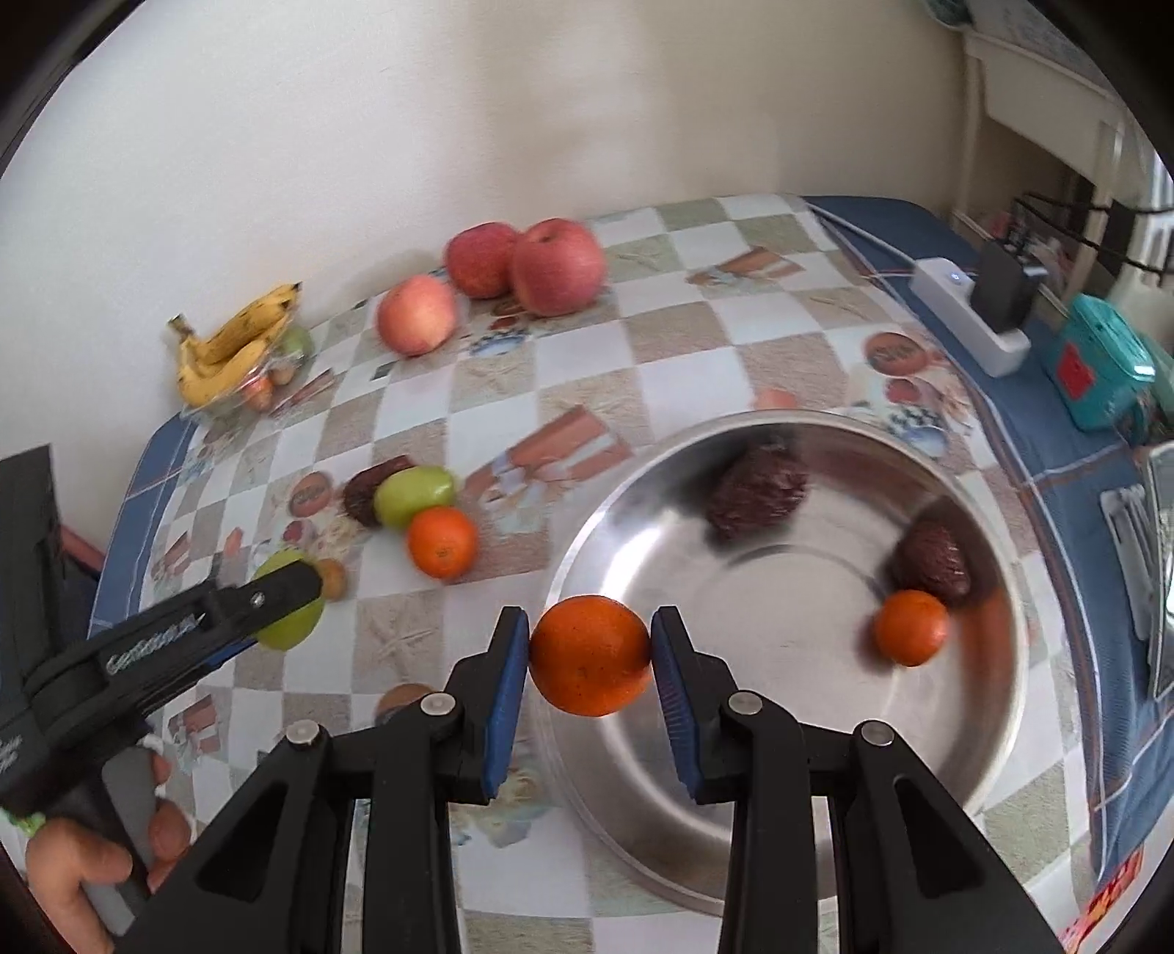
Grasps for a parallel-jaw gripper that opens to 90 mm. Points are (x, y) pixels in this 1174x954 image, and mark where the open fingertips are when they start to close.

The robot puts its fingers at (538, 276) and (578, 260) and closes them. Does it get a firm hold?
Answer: No

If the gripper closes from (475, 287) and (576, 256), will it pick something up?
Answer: No

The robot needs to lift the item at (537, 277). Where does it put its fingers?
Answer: [[503, 276], [612, 257]]

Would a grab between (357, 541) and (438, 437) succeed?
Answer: No

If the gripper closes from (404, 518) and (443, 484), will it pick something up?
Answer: No

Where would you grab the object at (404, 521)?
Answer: [[392, 558], [486, 503]]

